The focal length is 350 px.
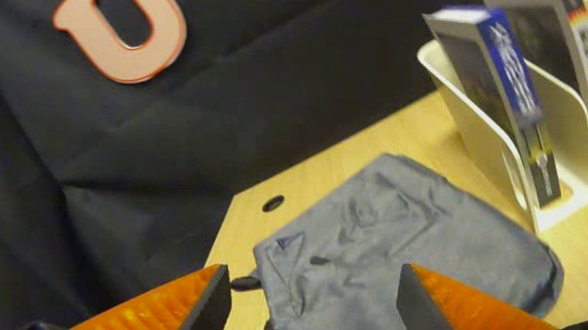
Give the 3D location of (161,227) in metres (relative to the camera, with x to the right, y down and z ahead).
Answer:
(-0.383, 0.212, 0.944)

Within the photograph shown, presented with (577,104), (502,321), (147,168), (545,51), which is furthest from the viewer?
(147,168)

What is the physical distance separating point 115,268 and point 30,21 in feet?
2.79

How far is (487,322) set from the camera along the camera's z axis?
3.50 inches

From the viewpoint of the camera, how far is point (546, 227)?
0.993 ft

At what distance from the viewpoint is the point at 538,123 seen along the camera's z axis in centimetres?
27.6

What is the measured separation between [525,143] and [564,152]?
9.1 cm

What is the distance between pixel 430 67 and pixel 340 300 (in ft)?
1.18

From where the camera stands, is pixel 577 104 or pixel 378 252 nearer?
pixel 577 104

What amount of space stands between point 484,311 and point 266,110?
718mm

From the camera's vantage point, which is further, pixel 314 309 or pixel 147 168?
pixel 147 168

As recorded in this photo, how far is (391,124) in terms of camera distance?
757 mm

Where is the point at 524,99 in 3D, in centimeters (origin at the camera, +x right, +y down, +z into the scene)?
(21.4, -6.4, 26.6)

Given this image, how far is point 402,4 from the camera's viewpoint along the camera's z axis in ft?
2.05

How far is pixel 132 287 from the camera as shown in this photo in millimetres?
982

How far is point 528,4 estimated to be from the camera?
274mm

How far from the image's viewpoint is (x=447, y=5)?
621 mm

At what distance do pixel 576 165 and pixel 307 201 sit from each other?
0.49m

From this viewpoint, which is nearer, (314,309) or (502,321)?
(502,321)

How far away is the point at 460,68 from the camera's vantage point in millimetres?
352

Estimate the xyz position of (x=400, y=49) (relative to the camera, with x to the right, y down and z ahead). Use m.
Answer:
(0.231, -0.281, 0.686)

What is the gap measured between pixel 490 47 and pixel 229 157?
2.268ft

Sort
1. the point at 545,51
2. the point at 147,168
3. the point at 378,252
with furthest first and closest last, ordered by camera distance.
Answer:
the point at 147,168 > the point at 378,252 > the point at 545,51
